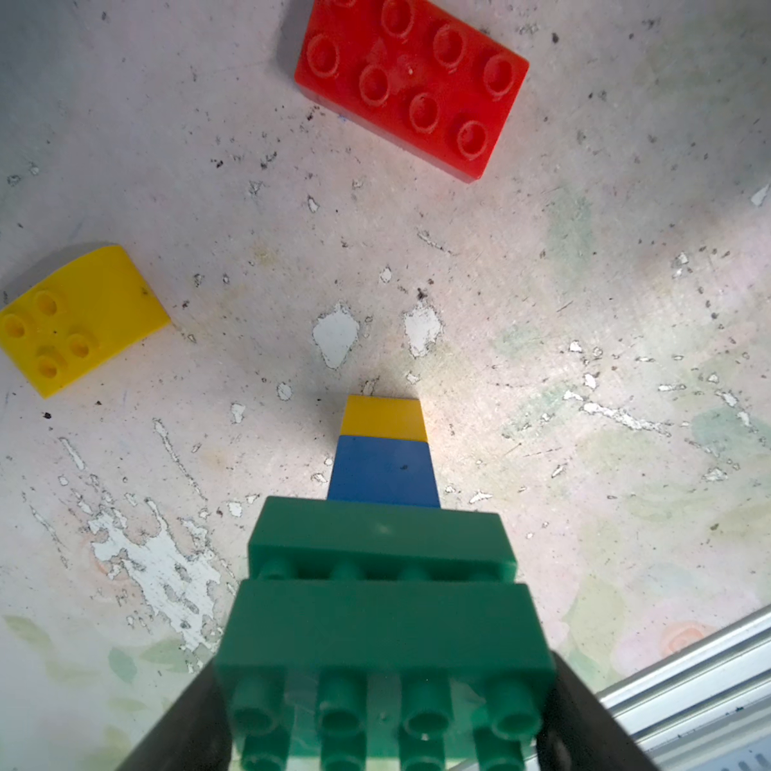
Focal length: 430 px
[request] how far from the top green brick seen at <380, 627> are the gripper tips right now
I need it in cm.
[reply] Approximately 3.0 cm.
